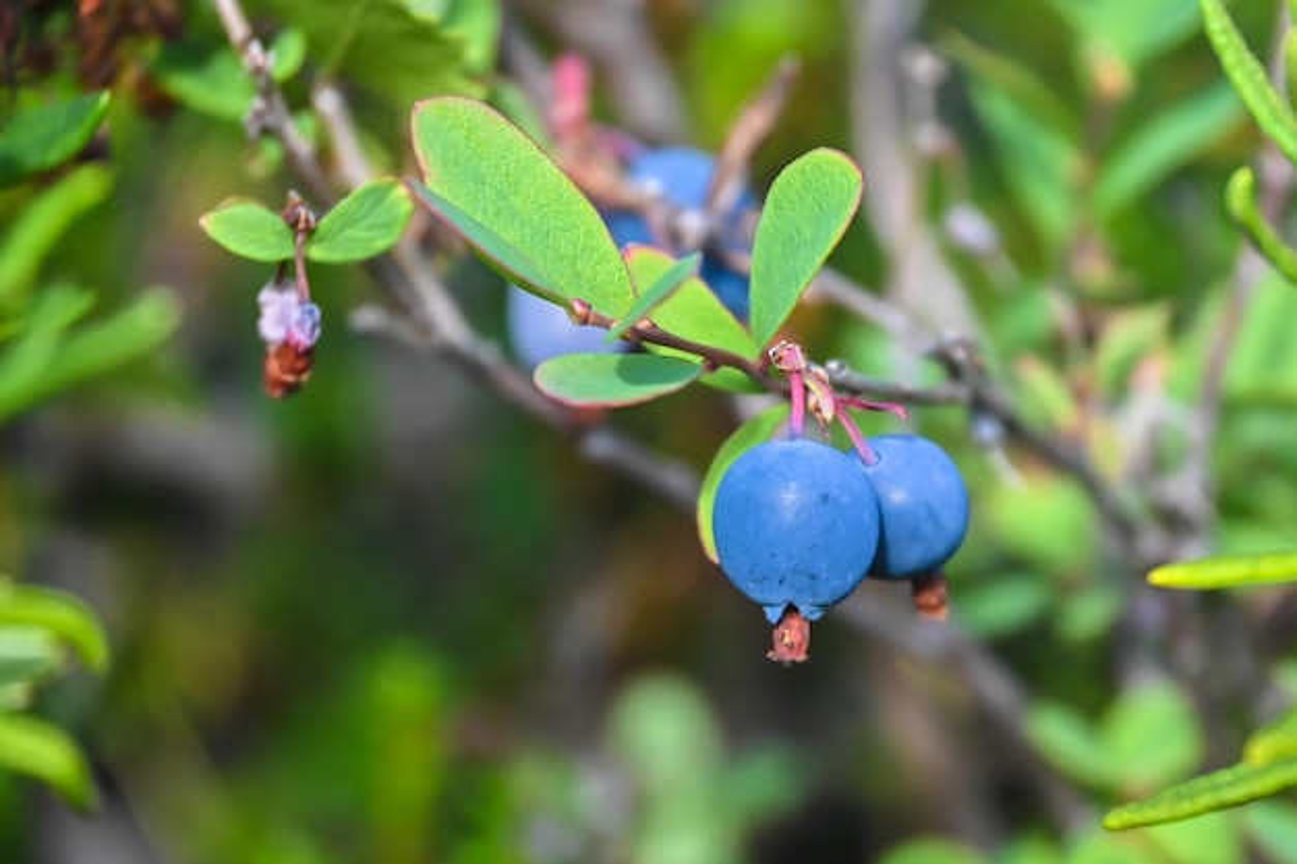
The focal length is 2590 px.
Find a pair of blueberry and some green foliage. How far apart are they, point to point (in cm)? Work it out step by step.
Pair of blueberry: pixel (836, 519), depth ≈ 12.0 cm
Green foliage: pixel (516, 206), depth ≈ 12.0 cm
Offset across the image ≈ 2.1 cm
Depth offset = 12.0 - 12.0 = 0.0 cm
Distance = sqrt(offset across the image^2 + depth offset^2) = sqrt(2.1^2 + 0.0^2) = 2.1 cm
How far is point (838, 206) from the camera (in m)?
0.119
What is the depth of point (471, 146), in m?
0.120
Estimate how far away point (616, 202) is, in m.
0.169
